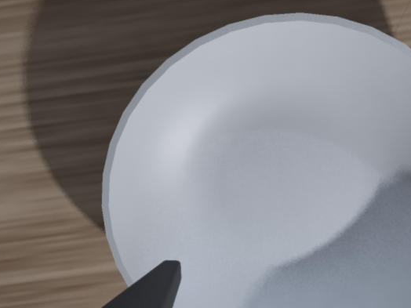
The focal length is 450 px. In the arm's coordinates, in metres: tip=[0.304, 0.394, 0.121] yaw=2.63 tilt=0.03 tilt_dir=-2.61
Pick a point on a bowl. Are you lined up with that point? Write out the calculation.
Bowl: at (296, 170)
Going straight down, the gripper lands at: (284, 142)
Offset right in the image ≈ 0.006 m
Offset up in the image ≈ -0.014 m
Image right, in the arm's axes = (cos(yaw), sin(yaw)) = (cos(2.63), sin(2.63)) = (-0.872, 0.490)
Image up, in the arm's axes = (-sin(yaw), cos(yaw)) = (-0.490, -0.872)
Move = offset right · image right + offset up · image up = 0.006 · (-0.872, 0.490) + (-0.014) · (-0.490, -0.872) = (0.002, 0.015) m
Target = tip + move = (0.304, 0.394) + (0.002, 0.015) = (0.306, 0.409) m
Distance to move = √(0.002² + 0.015²) = 0.015 m
Lined up (within 0.02 m)? 0.015 < 0.02, so yes
